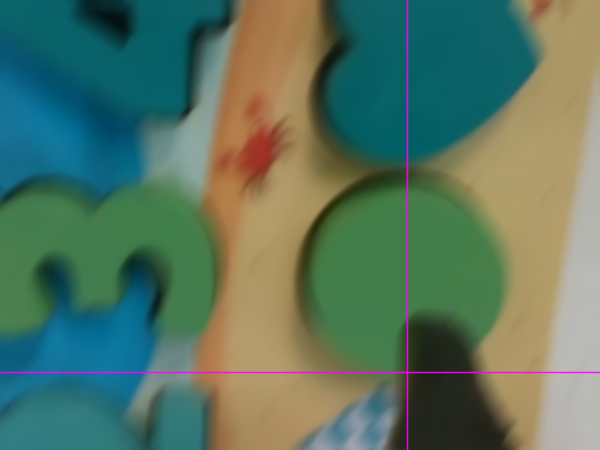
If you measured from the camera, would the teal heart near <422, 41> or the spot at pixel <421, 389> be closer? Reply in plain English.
The spot at pixel <421, 389> is closest.
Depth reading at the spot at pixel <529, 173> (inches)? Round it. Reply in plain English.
6 inches or so.
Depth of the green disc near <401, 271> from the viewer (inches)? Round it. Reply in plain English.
Looks like 6 inches.
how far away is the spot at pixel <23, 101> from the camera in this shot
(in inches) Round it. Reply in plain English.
Close to 5 inches.
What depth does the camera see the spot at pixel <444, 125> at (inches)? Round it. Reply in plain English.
Estimated at 5 inches.
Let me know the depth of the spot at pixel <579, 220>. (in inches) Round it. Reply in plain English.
Around 6 inches.
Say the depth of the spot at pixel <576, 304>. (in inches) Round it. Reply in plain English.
I'd estimate 6 inches.
